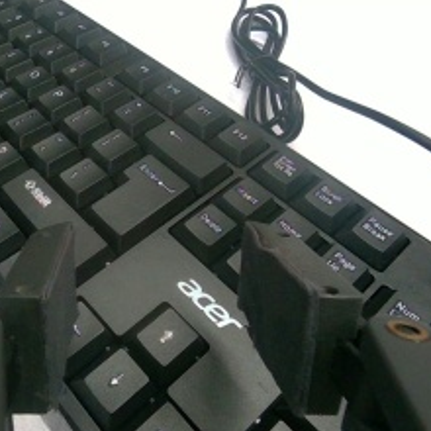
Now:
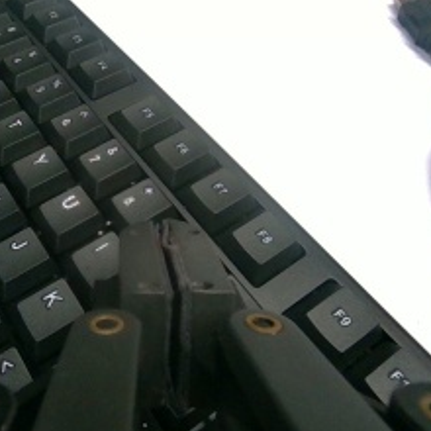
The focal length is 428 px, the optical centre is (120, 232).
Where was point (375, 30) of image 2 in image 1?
out of view
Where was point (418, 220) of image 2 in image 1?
[216, 57]
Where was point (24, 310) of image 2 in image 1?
out of view
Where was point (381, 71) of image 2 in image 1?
out of view
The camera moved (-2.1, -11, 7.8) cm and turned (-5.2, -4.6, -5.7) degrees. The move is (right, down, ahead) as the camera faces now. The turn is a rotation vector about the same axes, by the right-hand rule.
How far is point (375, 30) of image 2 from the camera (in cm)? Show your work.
In image 1: out of view, so can't triangulate
Depth ≈ 20.2 cm
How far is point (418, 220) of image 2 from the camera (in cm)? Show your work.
In image 1: (216, 57)
Lens distortion: small
Without the rotation = (216, 57) rotated by (5.2, 4.6, 5.7) degrees = (278, 18)
Shift in y = 18 − 220 = -202 px
Pixels from centre = 18 − 232 = -214 px
Depth = (focal length × move down − pixels from centre × move ahead) ÷ shift = (428 × (-11) − (-214) × 7.8) ÷ (-202) = (-4708 − (-1669.2)) ÷ (-202) = -3038.8 ÷ (-202) = 15.0 cm
